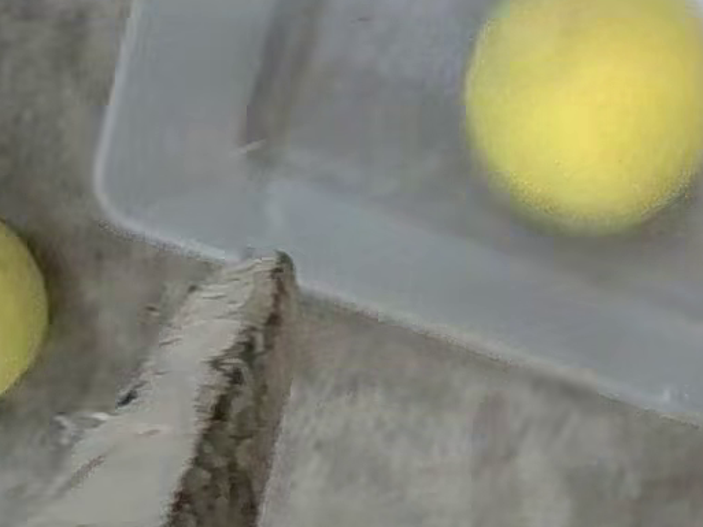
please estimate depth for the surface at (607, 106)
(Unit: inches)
9.0

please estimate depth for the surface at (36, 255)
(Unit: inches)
12.9

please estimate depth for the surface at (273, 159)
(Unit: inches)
12.1

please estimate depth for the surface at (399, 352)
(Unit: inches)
12.2

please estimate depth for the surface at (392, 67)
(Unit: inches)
11.7

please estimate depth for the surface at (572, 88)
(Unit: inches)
9.1

